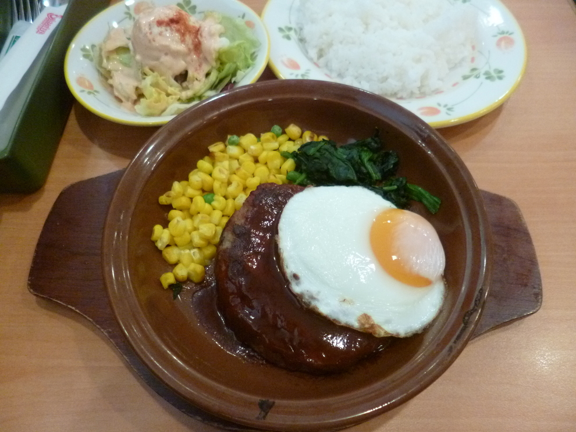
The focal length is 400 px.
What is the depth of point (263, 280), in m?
0.23
